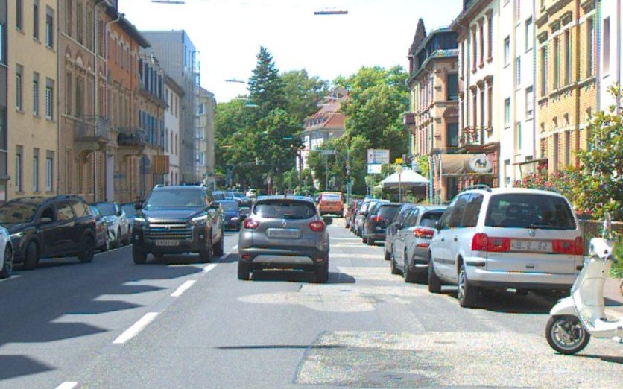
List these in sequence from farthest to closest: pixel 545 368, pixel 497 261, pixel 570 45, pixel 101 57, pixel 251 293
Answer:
pixel 101 57 > pixel 570 45 > pixel 251 293 > pixel 497 261 > pixel 545 368

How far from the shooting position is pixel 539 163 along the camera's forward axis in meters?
47.3

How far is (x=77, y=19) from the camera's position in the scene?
55535 millimetres

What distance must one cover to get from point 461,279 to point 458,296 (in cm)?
200

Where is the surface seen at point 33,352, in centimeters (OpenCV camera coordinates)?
(-289, 156, 1245)

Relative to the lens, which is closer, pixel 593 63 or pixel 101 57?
pixel 593 63

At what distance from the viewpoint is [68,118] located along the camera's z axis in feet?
170

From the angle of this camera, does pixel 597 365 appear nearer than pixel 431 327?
Yes

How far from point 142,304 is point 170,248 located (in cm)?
1129

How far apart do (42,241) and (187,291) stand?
31.5 ft

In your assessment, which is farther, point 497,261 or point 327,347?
point 497,261

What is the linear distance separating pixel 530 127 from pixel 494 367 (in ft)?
129

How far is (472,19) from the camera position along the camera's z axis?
6631cm

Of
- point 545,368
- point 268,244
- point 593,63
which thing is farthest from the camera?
point 593,63

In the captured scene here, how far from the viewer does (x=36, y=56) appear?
46.1 m

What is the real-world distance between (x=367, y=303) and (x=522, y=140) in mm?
34512

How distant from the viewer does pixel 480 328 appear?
15182mm

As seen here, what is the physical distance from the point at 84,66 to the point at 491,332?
4414 cm

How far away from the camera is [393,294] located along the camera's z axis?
20100 millimetres

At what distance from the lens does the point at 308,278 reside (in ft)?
79.3

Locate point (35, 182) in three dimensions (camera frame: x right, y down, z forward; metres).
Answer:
(-10.73, -0.46, 46.59)

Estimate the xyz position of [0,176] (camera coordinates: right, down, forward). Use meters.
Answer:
(-10.48, -0.59, 40.44)

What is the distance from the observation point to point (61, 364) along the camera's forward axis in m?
11.4
